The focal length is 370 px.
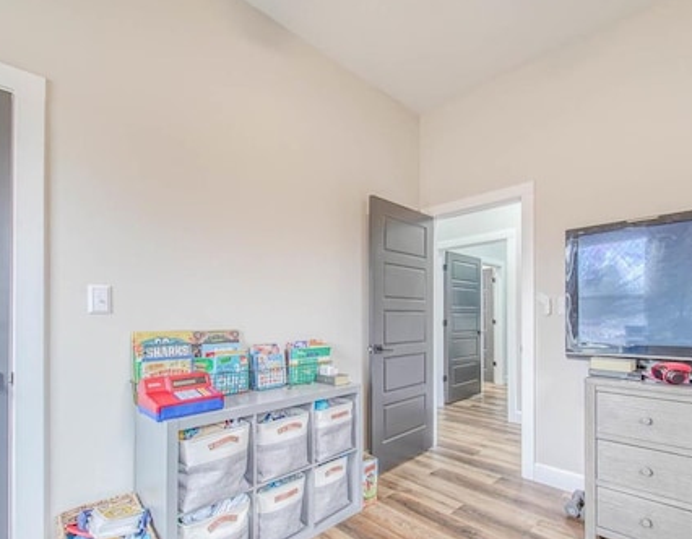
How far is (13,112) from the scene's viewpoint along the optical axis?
1.28 metres

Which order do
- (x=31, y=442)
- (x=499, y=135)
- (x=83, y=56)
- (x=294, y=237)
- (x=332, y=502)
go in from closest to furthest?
1. (x=31, y=442)
2. (x=83, y=56)
3. (x=332, y=502)
4. (x=294, y=237)
5. (x=499, y=135)

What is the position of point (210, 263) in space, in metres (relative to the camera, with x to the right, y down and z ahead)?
(-0.72, -0.02, 1.84)

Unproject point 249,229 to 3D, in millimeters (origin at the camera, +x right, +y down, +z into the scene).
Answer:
(-572, -209, 2065)

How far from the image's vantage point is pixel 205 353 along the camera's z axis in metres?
1.67

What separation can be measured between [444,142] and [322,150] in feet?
4.17

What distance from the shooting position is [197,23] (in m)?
1.97

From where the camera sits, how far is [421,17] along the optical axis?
8.20ft

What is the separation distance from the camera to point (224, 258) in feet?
6.28

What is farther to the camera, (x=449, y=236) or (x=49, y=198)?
(x=449, y=236)

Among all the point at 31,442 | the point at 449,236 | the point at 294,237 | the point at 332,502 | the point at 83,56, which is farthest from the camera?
the point at 449,236

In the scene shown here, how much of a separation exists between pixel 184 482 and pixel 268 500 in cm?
46

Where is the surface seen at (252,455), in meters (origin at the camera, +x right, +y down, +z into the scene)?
(-0.43, 0.84, 1.50)

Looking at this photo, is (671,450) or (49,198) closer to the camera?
(49,198)

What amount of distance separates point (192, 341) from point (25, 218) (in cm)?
83

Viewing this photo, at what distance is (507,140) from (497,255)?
12.3ft

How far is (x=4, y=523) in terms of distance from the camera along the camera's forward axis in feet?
3.45

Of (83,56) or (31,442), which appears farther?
(83,56)

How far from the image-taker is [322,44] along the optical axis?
2629 millimetres

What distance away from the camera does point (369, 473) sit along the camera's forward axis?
2136 mm

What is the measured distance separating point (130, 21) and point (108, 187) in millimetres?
786

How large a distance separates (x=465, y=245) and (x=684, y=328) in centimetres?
308

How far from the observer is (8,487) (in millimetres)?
1080
